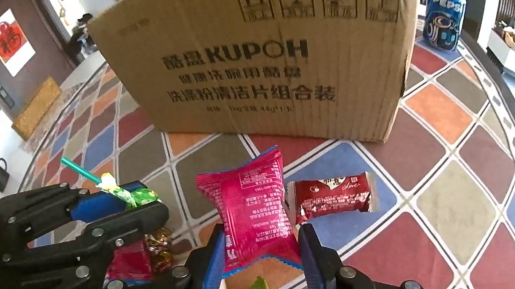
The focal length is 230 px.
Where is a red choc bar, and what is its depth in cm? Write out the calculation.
Position in the image: (313, 198)
Opposite edges: (329, 178), (334, 213)
Span in the image = sqrt((334 - 329)^2 + (213 - 178)^2) = 35 px
Real span ≈ 2.3 cm
Distance from the camera = focal length * real span / span in the image = 230 * 2.3 / 35 = 15.1 cm
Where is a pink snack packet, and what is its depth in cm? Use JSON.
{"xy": [246, 195], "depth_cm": 12.2}
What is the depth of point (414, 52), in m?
0.23
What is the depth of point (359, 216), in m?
0.14
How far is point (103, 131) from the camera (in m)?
0.28
